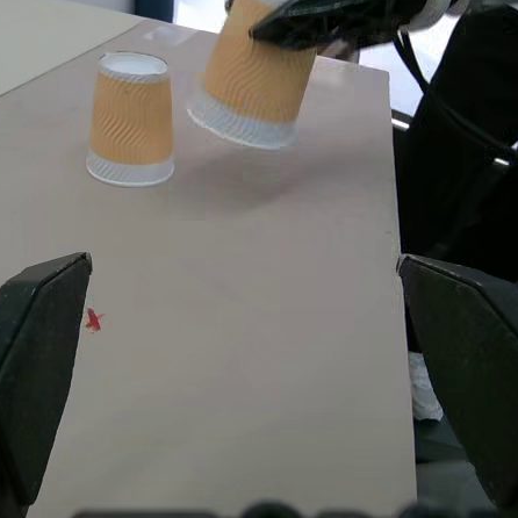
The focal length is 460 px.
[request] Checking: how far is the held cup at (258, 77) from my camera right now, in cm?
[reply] ~30.4 cm.
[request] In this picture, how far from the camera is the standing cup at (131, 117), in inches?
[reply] ~13.2 in.
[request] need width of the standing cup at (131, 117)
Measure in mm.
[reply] ~61 mm.
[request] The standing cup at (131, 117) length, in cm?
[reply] ~10.1 cm.
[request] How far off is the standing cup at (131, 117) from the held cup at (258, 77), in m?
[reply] ~0.096 m.
